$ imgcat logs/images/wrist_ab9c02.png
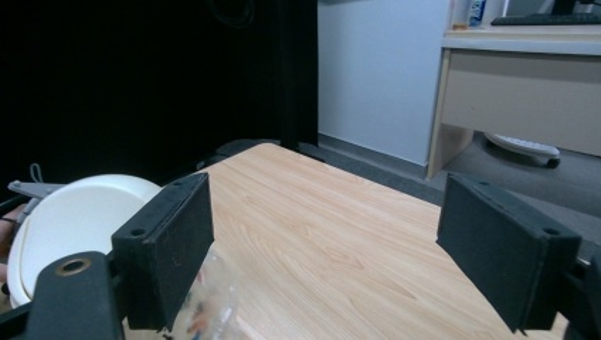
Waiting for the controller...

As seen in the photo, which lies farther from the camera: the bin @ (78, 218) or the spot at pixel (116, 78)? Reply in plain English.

My answer is the spot at pixel (116, 78).

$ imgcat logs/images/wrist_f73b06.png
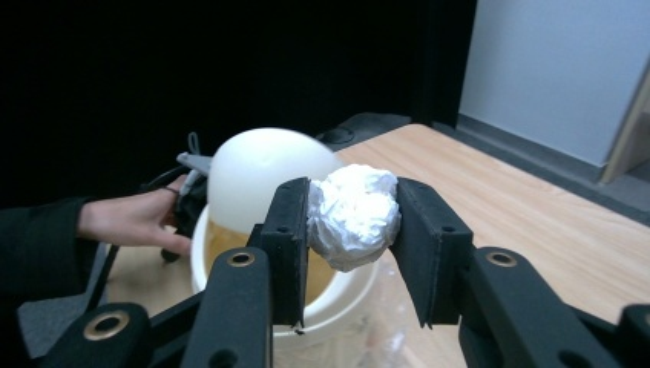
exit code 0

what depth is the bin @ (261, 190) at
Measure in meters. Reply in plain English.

Around 0.20 m.

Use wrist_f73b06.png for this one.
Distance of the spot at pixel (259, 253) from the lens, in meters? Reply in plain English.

It's about 0.07 m away.

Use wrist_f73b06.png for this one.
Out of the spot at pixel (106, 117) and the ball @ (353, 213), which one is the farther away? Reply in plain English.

The spot at pixel (106, 117), by depth.

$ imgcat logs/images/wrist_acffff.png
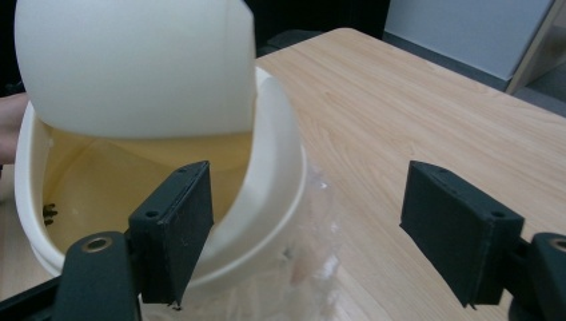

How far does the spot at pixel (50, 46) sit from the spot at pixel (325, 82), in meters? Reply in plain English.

Just about 0.38 m.

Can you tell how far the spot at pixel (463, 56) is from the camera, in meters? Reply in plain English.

Depth: 1.38 m.

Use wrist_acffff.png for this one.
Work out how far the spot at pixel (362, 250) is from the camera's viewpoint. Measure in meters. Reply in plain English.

0.25 m from the camera.

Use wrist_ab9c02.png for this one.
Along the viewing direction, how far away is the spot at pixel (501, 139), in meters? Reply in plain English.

1.73 m.

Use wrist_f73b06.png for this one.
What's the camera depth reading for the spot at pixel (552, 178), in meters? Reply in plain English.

Depth: 1.42 m.

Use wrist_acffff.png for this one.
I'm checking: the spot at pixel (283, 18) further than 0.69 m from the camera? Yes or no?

yes

